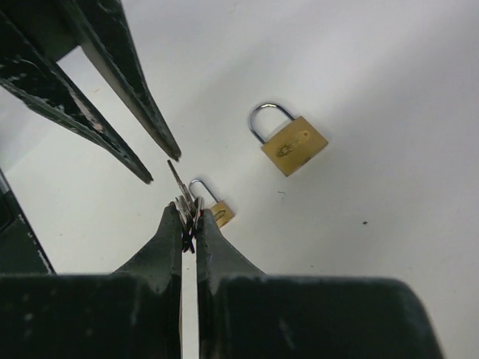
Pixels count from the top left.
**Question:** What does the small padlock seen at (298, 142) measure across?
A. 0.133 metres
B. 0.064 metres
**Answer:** B

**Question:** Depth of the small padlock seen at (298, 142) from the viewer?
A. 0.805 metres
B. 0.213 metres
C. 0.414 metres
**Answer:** C

